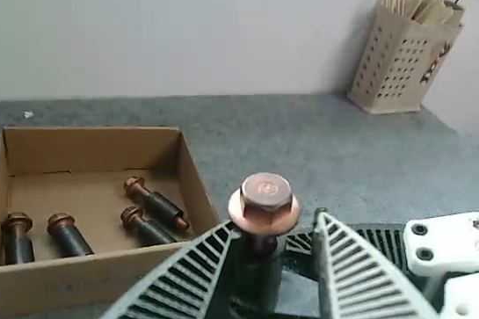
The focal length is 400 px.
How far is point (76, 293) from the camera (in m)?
0.27
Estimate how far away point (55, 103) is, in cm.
46.7
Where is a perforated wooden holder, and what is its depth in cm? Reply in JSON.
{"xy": [409, 38], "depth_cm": 59.4}
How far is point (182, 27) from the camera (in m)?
0.50
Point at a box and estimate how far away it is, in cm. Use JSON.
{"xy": [84, 275], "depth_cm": 26.1}
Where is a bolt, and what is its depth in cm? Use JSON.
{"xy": [265, 201], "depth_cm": 11.4}
